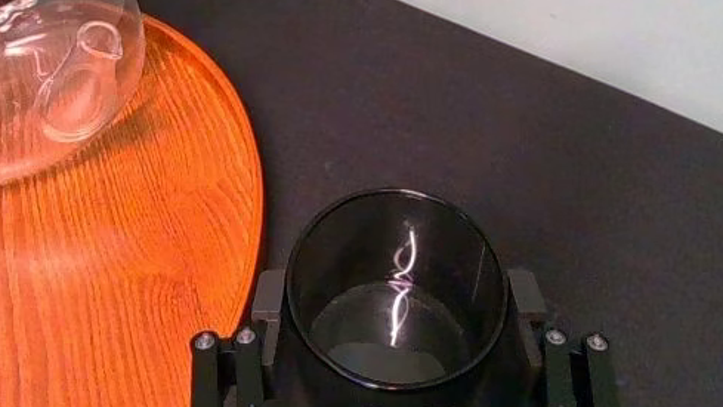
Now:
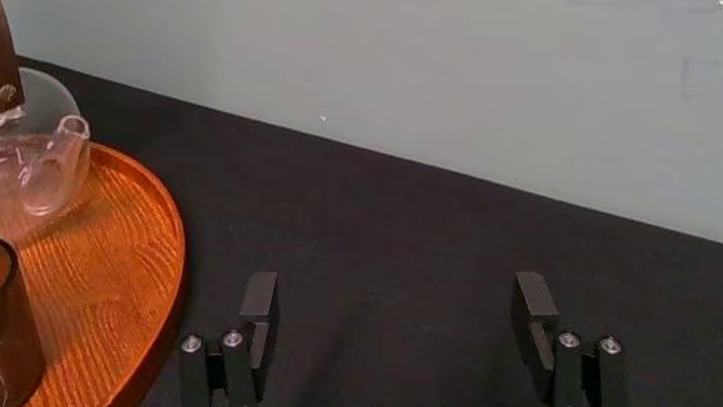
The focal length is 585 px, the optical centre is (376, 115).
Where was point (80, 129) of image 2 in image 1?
[106, 44]
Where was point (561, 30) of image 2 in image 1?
out of view
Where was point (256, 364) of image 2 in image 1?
on the gripper
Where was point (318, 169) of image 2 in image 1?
[447, 77]
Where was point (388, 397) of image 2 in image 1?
out of view
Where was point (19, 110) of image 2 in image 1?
out of view
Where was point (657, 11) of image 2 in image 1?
out of view
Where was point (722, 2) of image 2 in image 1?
out of view
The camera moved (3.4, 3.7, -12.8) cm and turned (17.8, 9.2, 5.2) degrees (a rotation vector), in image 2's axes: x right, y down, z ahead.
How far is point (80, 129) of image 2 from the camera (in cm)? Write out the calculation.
Match in image 1: (106, 44)
Lens distortion: small
Without the rotation = (106, 44) rotated by (-17.8, -9.2, -5.2) degrees = (-22, 262)
Parallax in y = 262 - 129 = 133 px
Pixels from centre = 262 - 115 = 147 px
Depth = (focal length · move down - pixels from centre · move ahead) / parallax = (585 · 3.7 - 147 · (-12.8)) / 133 = (2164.5 - (-1881.6)) / 133 = 4046.1 / 133 = 30.4 cm
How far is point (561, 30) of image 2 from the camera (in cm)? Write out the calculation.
Match in image 1: out of view, so can't triangulate
Depth by eye ≈ 38.1 cm
